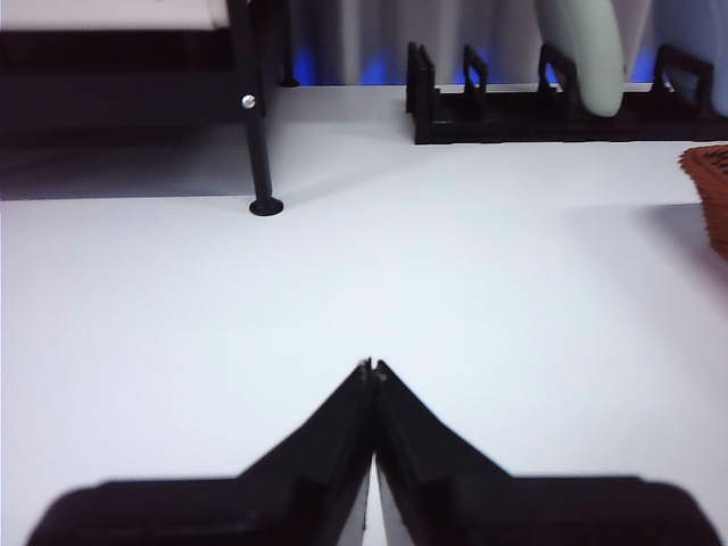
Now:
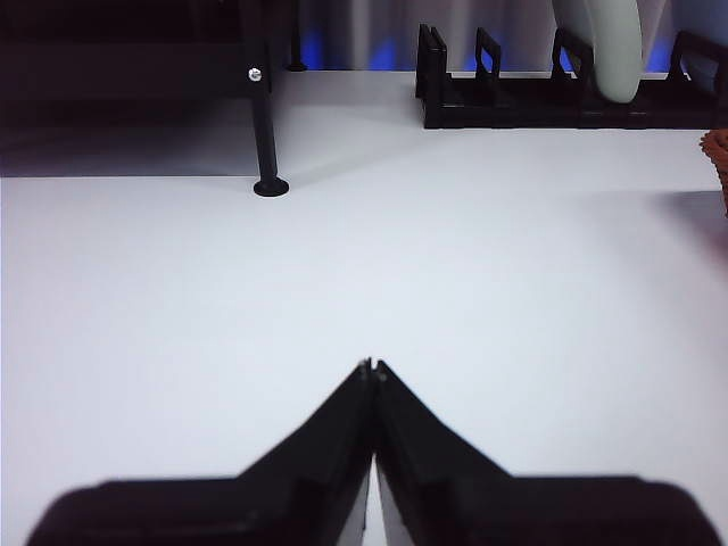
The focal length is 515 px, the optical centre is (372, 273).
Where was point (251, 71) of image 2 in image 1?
[245, 97]
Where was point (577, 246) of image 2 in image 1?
[563, 260]
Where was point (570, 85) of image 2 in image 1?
[556, 99]
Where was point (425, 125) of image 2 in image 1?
[416, 141]
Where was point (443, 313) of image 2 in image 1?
[434, 329]
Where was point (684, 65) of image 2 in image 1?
[666, 77]
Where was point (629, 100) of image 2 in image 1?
[613, 114]
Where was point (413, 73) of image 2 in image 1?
[403, 87]
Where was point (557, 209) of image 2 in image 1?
[544, 224]
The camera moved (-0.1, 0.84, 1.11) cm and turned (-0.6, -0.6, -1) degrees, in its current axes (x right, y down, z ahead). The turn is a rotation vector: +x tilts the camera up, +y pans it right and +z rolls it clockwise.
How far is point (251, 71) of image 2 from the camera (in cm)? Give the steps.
Same point in image 1: (245, 97)
Lens distortion: small
Corrected for the turn = (245, 97) rotated by (0.6, 0.6, 1) degrees = (253, 89)
Shift in y = 89 - 71 = 18 px
Pixels from centre = 89 - 273 = -184 px
Depth = (focal length * move down - pixels from centre * move ahead) / shift = (515 * 0.84 - (-184) * 1.11) / 18 = (432.6 - (-204.24)) / 18 = 636.84 / 18 = 35.4 cm
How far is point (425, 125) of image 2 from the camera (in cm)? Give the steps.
Same point in image 1: (416, 141)
Lens distortion: small
Corrected for the turn = (416, 141) rotated by (0.6, 0.6, 1) degrees = (424, 136)
Shift in y = 136 - 125 = 11 px
Pixels from centre = 136 - 273 = -137 px
Depth = (focal length * move down - pixels from centre * move ahead) / shift = (515 * 0.84 - (-137) * 1.11) / 11 = (432.6 - (-152.07)) / 11 = 584.67 / 11 = 53.2 cm
